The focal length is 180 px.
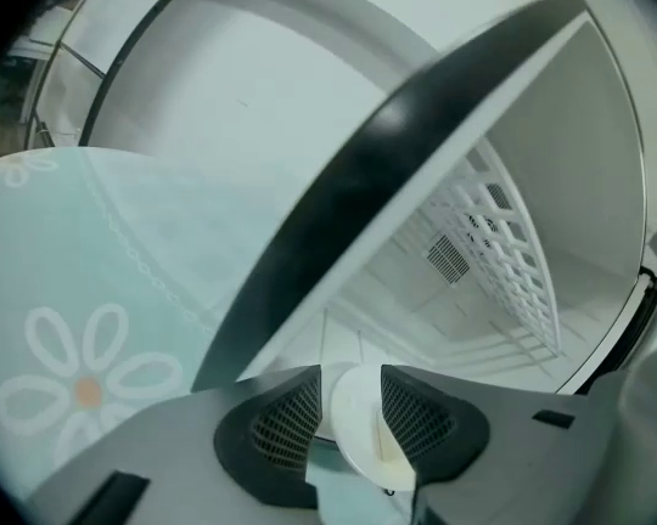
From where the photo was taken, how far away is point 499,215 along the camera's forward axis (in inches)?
3.91

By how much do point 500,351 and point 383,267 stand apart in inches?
10.65

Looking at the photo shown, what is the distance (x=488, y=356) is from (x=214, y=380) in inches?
15.96

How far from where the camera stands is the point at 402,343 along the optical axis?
1.019ft

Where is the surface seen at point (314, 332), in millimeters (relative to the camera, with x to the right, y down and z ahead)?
(-17, 79, 199)

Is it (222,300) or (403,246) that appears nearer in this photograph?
(222,300)

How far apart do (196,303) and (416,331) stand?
35.0cm

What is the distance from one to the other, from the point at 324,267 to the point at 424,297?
283 millimetres

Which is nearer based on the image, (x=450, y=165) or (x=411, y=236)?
(x=450, y=165)

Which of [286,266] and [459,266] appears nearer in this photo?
[286,266]

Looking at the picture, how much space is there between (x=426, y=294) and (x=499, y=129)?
0.930ft

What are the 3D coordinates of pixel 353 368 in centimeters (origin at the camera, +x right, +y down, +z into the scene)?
(2.7, 12.3, 19.1)

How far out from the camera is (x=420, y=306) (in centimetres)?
29.2

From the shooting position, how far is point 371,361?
22.1 cm

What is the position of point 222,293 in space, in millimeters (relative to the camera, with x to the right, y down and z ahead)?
(-135, 37, 217)

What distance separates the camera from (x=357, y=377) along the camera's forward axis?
0.18 m

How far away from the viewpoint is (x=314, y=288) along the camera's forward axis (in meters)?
0.07

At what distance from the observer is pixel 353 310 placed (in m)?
0.29

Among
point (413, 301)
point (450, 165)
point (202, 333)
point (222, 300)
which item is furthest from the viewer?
point (413, 301)

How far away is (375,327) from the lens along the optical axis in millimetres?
299

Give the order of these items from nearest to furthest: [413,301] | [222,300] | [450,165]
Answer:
[450,165] → [222,300] → [413,301]

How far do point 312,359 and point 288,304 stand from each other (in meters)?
0.13

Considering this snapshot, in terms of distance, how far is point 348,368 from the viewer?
0.618 feet
